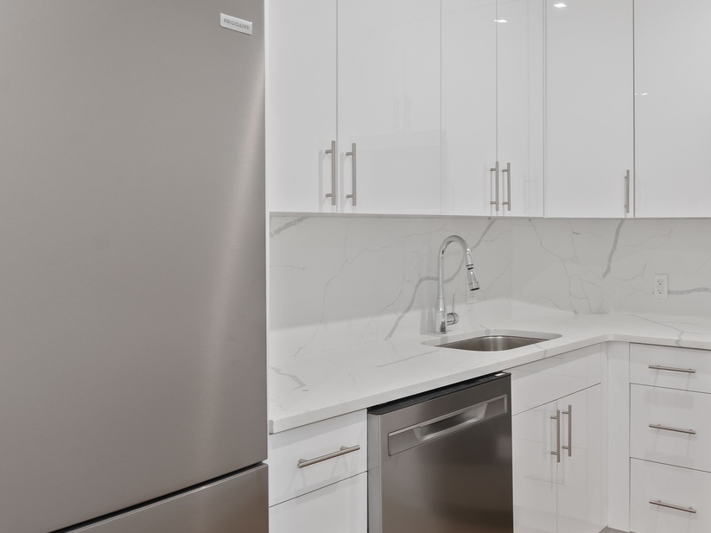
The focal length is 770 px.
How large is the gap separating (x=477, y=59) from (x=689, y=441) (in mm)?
1741

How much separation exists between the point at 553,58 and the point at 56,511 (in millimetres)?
2690

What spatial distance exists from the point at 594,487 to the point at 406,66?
182 cm

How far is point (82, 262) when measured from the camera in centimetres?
152

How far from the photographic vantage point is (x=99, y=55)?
1.53 meters

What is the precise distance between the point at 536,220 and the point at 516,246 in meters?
0.18

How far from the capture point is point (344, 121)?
7.91ft

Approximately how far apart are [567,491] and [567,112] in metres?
1.64

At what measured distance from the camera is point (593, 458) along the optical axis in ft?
9.86

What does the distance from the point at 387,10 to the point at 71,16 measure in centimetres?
131

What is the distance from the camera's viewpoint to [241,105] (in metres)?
1.75

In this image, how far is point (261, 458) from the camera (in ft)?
5.95

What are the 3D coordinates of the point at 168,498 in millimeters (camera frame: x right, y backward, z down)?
(-349, -1657, 458)

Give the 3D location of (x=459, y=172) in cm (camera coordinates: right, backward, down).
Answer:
(41, -290, -36)

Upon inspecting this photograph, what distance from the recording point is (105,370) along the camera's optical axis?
1.55 m

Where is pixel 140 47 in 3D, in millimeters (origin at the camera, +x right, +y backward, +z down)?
(-391, -1582, -422)

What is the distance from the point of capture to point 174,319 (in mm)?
1651

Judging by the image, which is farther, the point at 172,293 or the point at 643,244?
the point at 643,244

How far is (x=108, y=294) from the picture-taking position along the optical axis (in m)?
1.55

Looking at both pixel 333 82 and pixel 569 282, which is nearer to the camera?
pixel 333 82

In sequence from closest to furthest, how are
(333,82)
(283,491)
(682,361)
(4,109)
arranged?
(4,109)
(283,491)
(333,82)
(682,361)

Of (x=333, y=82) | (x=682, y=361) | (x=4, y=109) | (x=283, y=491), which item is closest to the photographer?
(x=4, y=109)

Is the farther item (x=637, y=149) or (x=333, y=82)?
(x=637, y=149)
